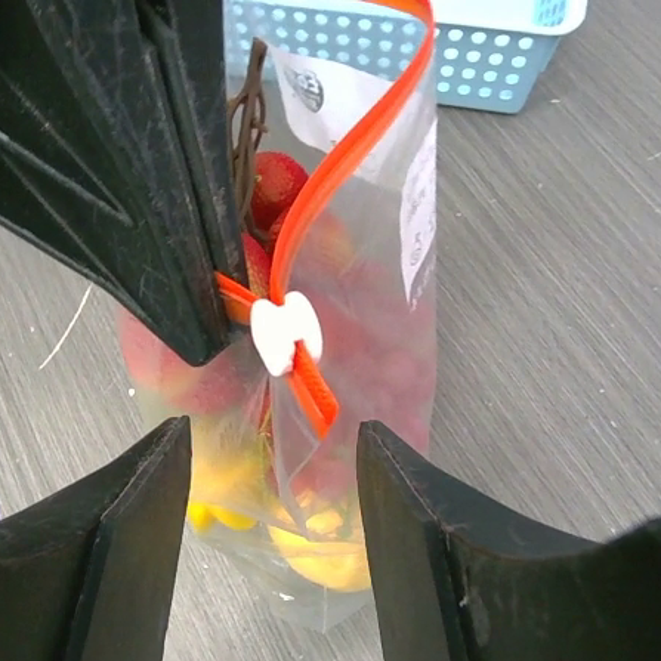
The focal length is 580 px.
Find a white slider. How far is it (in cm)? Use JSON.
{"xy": [277, 326], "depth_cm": 11.6}
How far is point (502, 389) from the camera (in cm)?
37.4
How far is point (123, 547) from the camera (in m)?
0.09
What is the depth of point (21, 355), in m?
0.41
